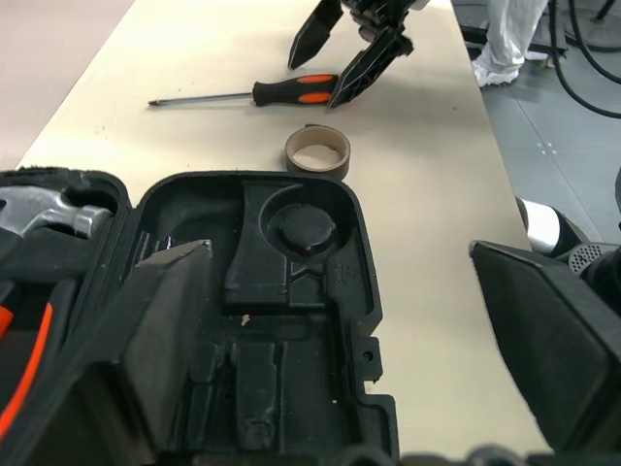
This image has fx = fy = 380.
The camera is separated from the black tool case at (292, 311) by 8 inches.
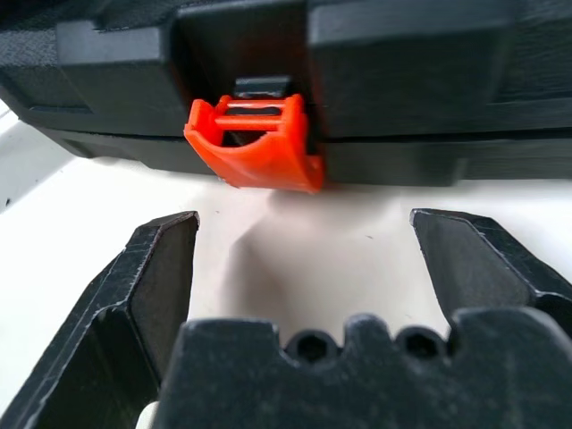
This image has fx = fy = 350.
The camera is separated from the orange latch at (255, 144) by 3 inches.
